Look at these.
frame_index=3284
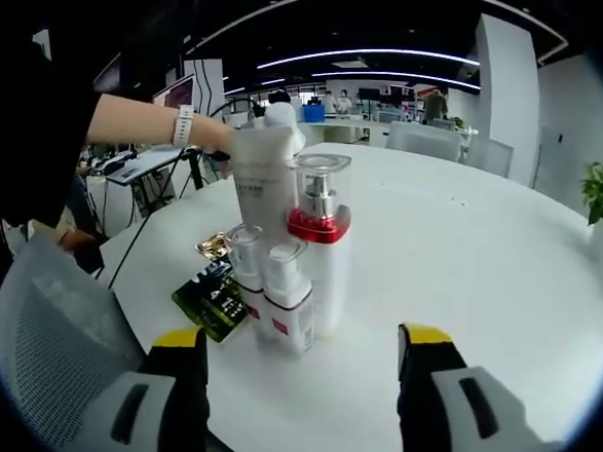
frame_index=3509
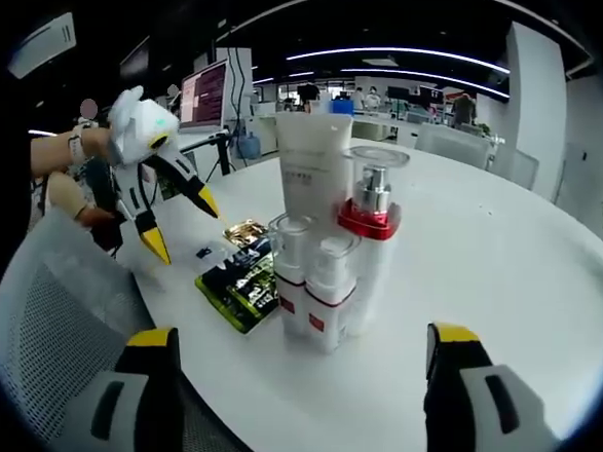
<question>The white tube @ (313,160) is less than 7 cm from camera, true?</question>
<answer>no</answer>
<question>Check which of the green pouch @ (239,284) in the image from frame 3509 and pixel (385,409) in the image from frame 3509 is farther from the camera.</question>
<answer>the green pouch @ (239,284) in the image from frame 3509</answer>
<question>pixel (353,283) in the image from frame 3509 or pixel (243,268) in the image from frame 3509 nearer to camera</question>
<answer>pixel (353,283) in the image from frame 3509</answer>
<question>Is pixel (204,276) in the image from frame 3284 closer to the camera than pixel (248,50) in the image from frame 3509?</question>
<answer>yes</answer>
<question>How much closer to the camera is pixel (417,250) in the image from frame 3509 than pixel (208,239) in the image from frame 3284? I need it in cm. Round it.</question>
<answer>7 cm</answer>
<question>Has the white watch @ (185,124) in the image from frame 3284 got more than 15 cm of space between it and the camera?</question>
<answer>yes</answer>
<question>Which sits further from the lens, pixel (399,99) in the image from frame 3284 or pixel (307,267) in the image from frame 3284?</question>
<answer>pixel (399,99) in the image from frame 3284</answer>
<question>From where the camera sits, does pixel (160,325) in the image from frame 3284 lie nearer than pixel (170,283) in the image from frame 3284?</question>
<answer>yes</answer>
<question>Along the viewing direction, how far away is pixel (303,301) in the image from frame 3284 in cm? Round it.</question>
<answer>14 cm</answer>
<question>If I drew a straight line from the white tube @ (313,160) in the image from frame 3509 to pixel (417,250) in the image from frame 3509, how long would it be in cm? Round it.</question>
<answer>24 cm</answer>
